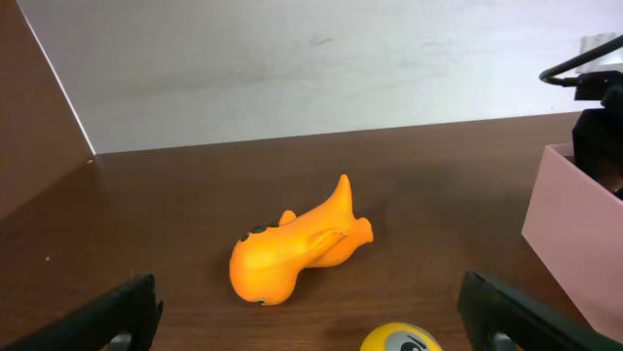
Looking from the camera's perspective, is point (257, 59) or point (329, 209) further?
point (257, 59)

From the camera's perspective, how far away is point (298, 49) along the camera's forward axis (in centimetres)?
55.6

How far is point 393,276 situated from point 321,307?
7.6cm

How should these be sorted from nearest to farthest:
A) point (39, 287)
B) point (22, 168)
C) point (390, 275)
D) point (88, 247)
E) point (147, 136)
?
point (390, 275) → point (39, 287) → point (88, 247) → point (22, 168) → point (147, 136)

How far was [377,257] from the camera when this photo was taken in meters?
0.329

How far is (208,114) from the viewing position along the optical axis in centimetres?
63.1

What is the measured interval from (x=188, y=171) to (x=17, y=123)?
0.306 meters

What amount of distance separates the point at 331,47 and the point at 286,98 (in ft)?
0.409

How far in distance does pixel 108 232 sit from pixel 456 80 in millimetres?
604

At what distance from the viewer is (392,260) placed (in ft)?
1.061

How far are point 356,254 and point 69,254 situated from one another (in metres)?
0.364

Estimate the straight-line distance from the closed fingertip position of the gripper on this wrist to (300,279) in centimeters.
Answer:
23.3

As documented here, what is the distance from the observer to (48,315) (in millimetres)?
318

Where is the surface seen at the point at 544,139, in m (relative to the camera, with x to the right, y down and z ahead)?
(0.365, -0.058, 0.494)

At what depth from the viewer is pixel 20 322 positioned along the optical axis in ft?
1.034

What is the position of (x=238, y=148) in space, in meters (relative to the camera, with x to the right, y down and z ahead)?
(-0.145, -0.054, 0.620)

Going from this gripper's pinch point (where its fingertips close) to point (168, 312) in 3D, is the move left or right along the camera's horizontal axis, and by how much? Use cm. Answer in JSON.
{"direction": "left", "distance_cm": 13.8}

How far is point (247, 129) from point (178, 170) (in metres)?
0.155

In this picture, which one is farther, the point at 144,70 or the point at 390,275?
the point at 144,70

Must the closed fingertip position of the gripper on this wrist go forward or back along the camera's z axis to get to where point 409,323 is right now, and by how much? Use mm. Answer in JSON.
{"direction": "forward", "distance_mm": 167}

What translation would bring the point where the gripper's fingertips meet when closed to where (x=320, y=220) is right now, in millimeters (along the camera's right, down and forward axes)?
(8, 8, 199)

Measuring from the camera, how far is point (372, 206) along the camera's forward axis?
406mm

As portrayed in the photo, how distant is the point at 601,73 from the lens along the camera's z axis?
0.820ft

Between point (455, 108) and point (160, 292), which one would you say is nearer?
point (160, 292)

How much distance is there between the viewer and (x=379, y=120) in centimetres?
60.8

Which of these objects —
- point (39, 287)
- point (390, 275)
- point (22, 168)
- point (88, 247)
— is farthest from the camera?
point (22, 168)

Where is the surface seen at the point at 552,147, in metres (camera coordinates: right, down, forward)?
(0.206, -0.025, 0.269)
